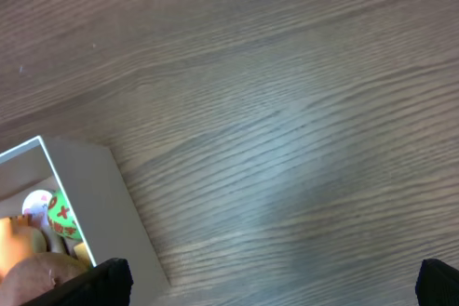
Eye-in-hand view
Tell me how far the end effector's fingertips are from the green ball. 28.9 cm
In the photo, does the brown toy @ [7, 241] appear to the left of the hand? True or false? true
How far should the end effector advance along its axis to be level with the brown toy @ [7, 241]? 17.0 cm
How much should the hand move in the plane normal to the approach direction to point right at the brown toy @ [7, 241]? 26.6 cm left, 12.4 cm down
